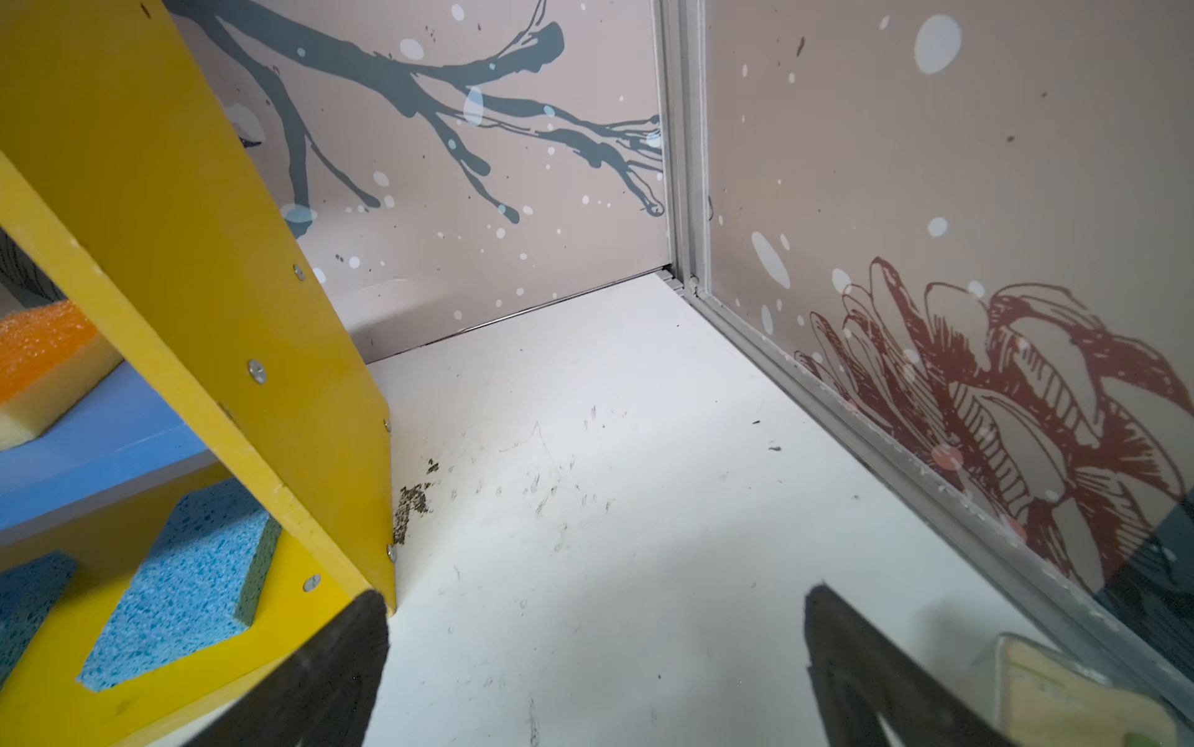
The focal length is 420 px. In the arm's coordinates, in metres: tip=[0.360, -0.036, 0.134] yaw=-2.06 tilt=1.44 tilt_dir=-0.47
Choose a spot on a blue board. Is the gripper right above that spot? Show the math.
Blue board: at (122, 434)
Spot straight below the gripper: below the picture
Error right in the picture: about -0.169 m
Error up in the picture: about 0.064 m
Picture right, in the arm's axes = (cos(yaw), sin(yaw)) = (cos(-2.06), sin(-2.06)) = (-0.470, -0.883)
Picture up, in the arm's axes = (-sin(yaw), cos(yaw)) = (0.883, -0.470)
Move = error right * picture right + error up * picture up = -0.169 * (-0.470, -0.883) + 0.064 * (0.883, -0.470) = (0.136, 0.119) m
Target = tip + move = (0.360, -0.036) + (0.136, 0.119) = (0.496, 0.083) m
Distance to move = sqrt(0.136^2 + 0.119^2) = 0.181 m
Lined up (within 0.02 m)? 0.181 >= 0.02, so no
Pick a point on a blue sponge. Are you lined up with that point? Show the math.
Blue sponge: at (188, 602)
Spot straight below the gripper: below the picture
Error right in the picture: about -0.244 m
Error up in the picture: about 0.077 m
Picture right, in the arm's axes = (cos(yaw), sin(yaw)) = (cos(-2.06), sin(-2.06)) = (-0.470, -0.883)
Picture up, in the arm's axes = (-sin(yaw), cos(yaw)) = (0.883, -0.470)
Move = error right * picture right + error up * picture up = -0.244 * (-0.470, -0.883) + 0.077 * (0.883, -0.470) = (0.183, 0.179) m
Target = tip + move = (0.360, -0.036) + (0.183, 0.179) = (0.543, 0.143) m
Distance to move = sqrt(0.183^2 + 0.179^2) = 0.256 m
Lined up (within 0.02 m)? 0.256 >= 0.02, so no
